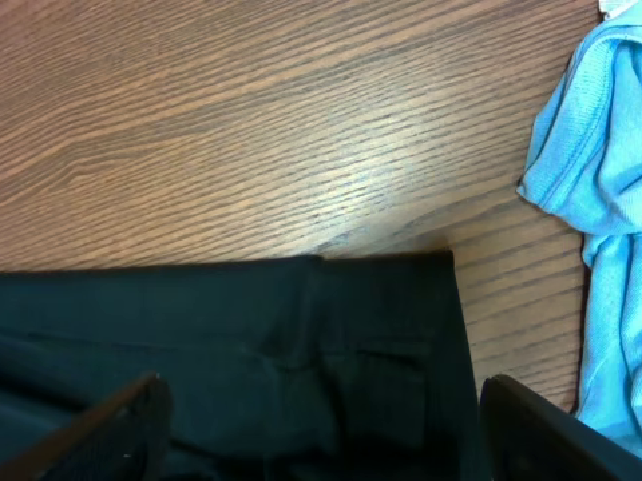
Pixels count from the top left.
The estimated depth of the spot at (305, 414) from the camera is 9.9 in.
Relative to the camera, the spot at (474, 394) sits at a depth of 9.1 in.
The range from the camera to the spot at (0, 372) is 11.4 in.
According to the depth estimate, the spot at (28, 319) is 11.1 in from the camera.
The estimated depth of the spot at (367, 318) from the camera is 9.4 in.
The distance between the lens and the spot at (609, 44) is 7.4 in.
